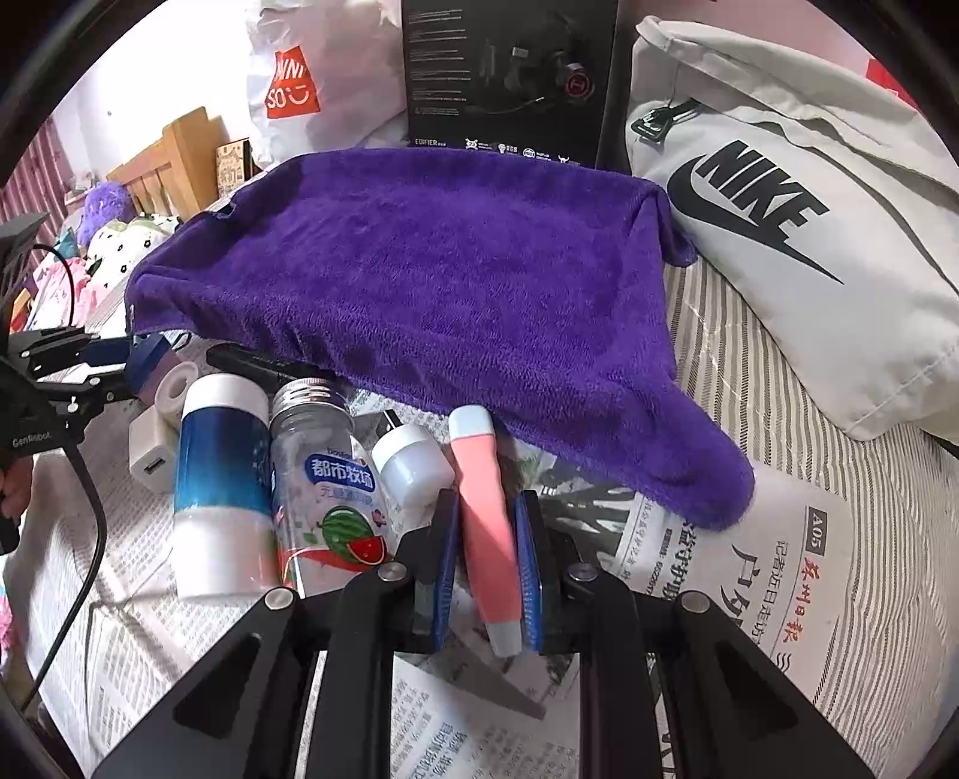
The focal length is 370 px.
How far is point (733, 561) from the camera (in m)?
0.108
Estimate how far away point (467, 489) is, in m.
0.114
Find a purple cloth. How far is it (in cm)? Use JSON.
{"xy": [444, 280], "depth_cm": 19.1}
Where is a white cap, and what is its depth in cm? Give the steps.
Pixel: (467, 420)
Edge pixels: (448, 424), (490, 418)
Apparent size = sqrt((490 - 448)**2 + (424 - 418)**2) = 42 px
Physical size ~ 1.5 cm
Depth = focal length * physical size / apparent size = 370 * 1.5 / 42 = 13.2 cm
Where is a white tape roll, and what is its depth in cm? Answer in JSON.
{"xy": [171, 390], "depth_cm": 12.3}
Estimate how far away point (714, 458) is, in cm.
10.4
